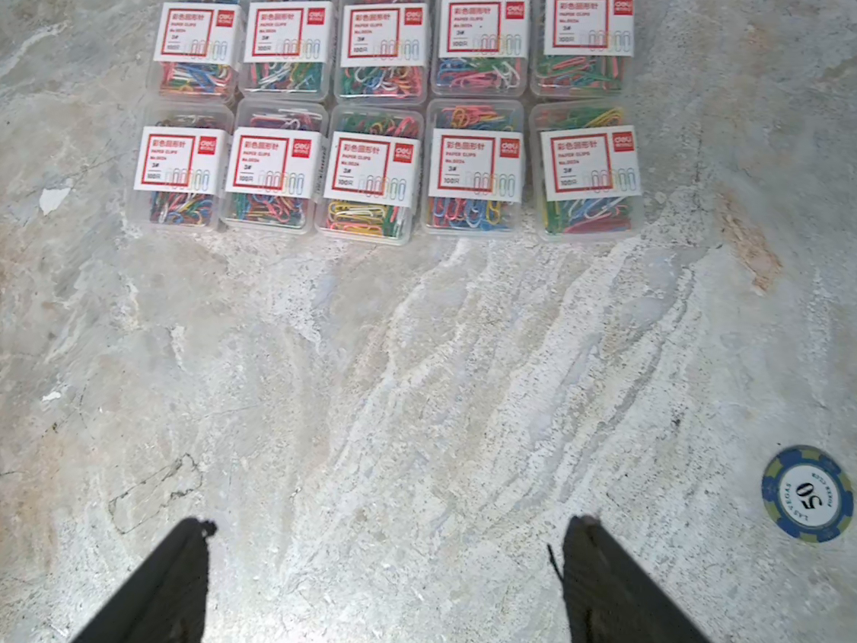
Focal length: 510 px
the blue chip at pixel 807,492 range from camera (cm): 25.2
